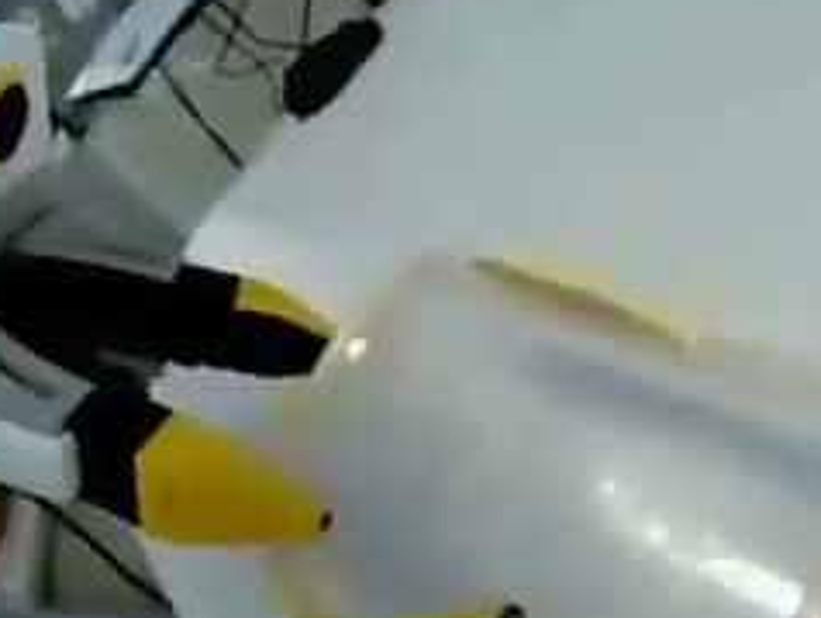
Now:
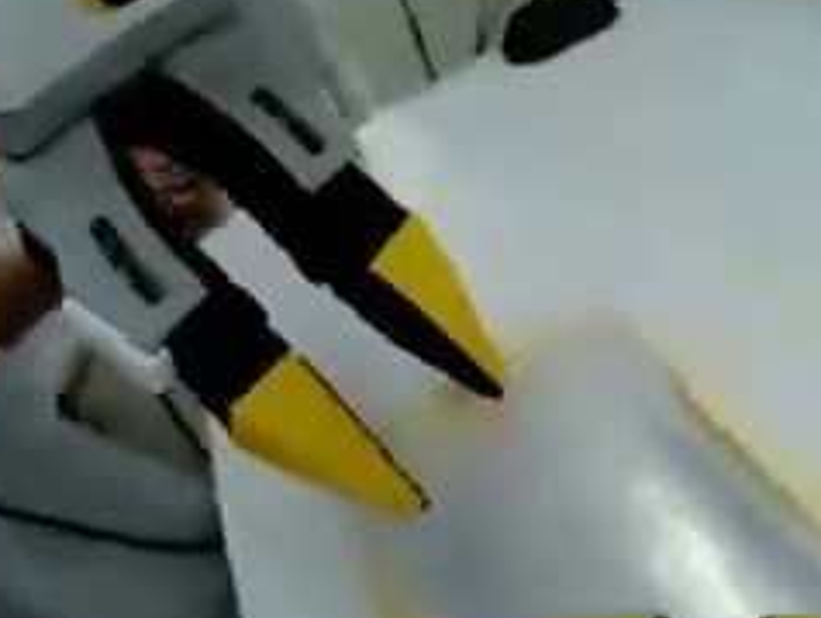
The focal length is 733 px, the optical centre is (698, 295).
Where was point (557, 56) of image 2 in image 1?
[343, 91]
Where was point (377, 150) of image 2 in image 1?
[209, 245]
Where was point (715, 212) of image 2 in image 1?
[526, 149]
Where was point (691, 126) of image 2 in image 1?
[481, 90]
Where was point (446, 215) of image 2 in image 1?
[291, 271]
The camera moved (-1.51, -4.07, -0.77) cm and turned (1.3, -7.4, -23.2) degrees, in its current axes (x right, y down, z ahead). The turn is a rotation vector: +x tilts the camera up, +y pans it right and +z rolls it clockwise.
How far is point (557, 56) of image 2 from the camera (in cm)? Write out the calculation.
Same point in image 1: (343, 91)
Lens distortion: too large to triangulate
Depth by eye ≈ 53.6 cm
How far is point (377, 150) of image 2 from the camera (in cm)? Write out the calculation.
Same point in image 1: (209, 245)
Lens distortion: too large to triangulate
Depth by eye ≈ 50.8 cm
